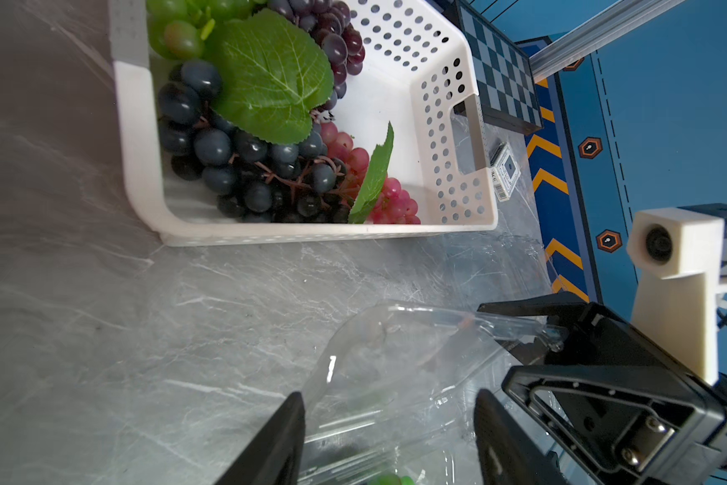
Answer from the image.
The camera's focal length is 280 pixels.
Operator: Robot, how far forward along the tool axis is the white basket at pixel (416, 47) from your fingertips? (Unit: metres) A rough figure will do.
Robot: 0.32 m
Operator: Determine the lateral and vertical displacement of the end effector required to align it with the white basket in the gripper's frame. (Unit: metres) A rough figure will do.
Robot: Right 0.03 m, up 0.13 m
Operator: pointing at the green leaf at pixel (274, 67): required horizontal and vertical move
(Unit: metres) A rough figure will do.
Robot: Left 0.07 m, up 0.10 m
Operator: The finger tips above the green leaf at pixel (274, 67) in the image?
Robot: No
